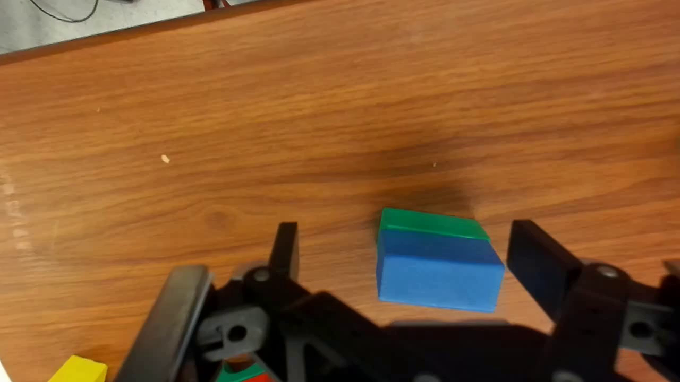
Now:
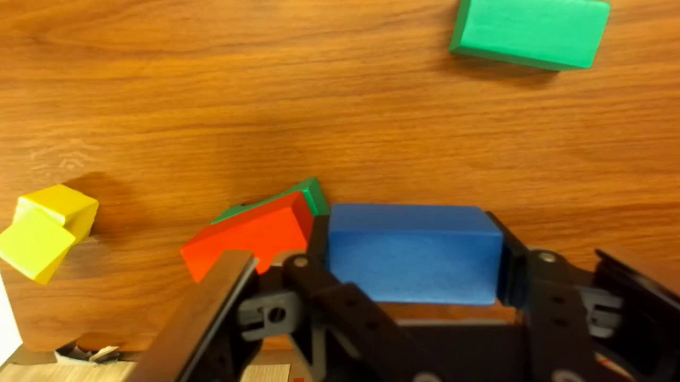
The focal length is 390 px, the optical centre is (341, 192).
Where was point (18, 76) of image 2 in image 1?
[22, 280]
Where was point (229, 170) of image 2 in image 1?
hidden
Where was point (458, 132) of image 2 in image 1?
hidden
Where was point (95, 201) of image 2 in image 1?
[105, 366]
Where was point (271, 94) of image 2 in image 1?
hidden
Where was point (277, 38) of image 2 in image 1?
[233, 244]
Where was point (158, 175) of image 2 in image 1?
hidden
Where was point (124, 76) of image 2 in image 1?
[111, 276]
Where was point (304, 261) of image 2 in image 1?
on the gripper
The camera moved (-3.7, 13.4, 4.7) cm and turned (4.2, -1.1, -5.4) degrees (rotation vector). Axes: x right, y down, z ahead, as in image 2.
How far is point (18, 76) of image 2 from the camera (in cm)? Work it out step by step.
In image 1: (22, 280)
Lens distortion: small
With the camera's turn undone = (22, 280) rotated by (-4.2, 1.1, 5.4) degrees = (21, 279)
Disparity in y = 279 − 76 = 203 px
Pixels from centre = 279 − 192 = 87 px
Depth = (focal length × move down − pixels from centre × move ahead) ÷ disparity = (390 × 13.4 − 87 × 4.7) ÷ 203 = (5226 − 408.9) ÷ 203 = 4817.1 ÷ 203 = 23.7 cm
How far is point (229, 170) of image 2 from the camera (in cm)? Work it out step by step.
In image 1: hidden, so can't triangulate
Depth by eye ≈ 23.9 cm
